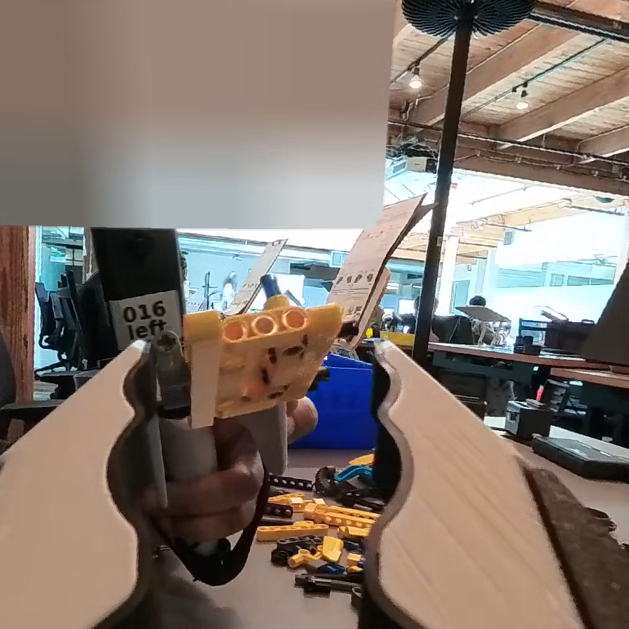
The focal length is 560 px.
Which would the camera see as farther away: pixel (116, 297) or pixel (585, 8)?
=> Of pixel (116, 297) and pixel (585, 8), the more remote from the camera is pixel (585, 8).
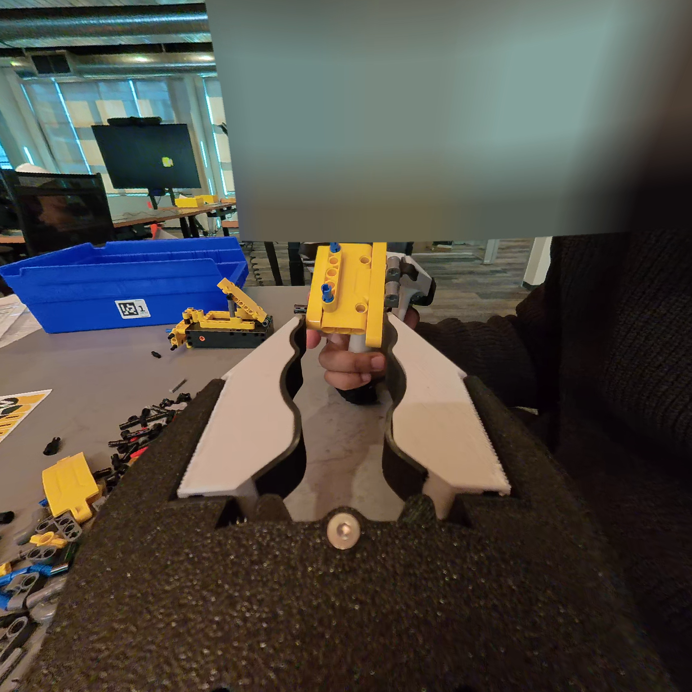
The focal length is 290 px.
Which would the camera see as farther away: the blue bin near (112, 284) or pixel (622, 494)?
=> Of the blue bin near (112, 284) and pixel (622, 494), the more remote from the camera is the blue bin near (112, 284).
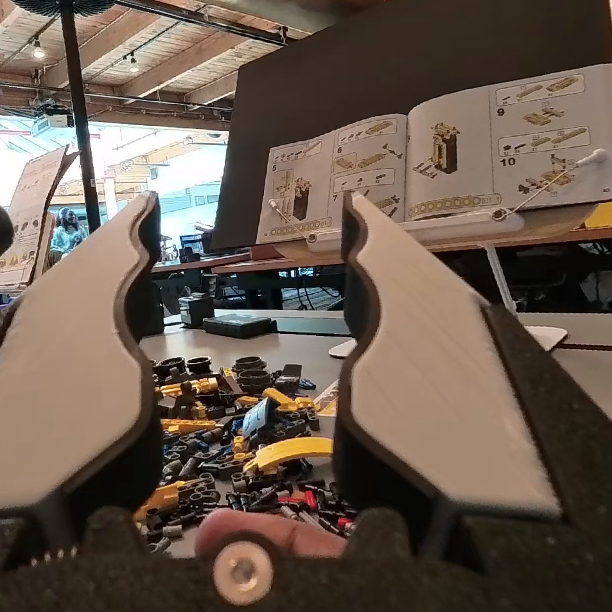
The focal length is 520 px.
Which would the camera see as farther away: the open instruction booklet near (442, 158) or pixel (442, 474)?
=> Of the open instruction booklet near (442, 158) and pixel (442, 474), the more remote from the camera is the open instruction booklet near (442, 158).
